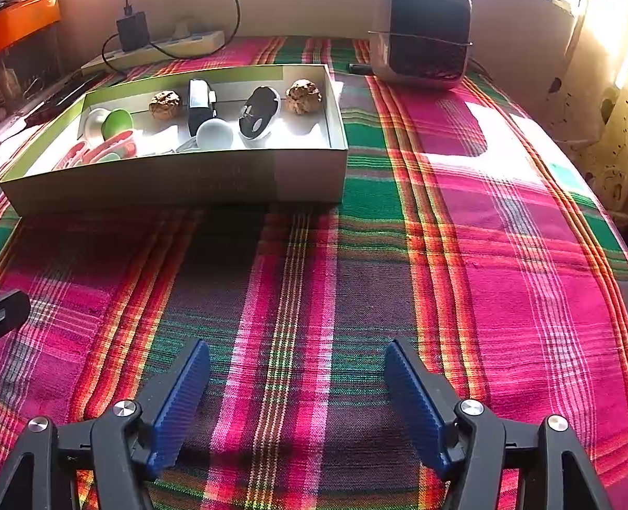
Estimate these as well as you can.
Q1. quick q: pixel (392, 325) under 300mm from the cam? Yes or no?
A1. yes

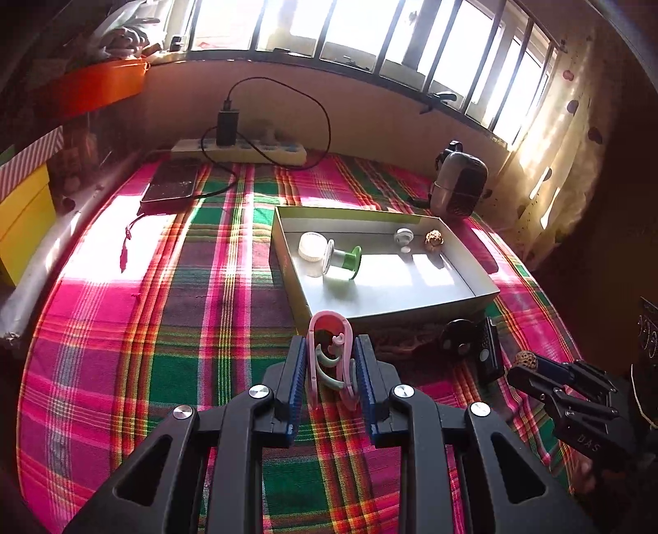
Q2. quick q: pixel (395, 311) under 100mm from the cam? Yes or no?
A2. no

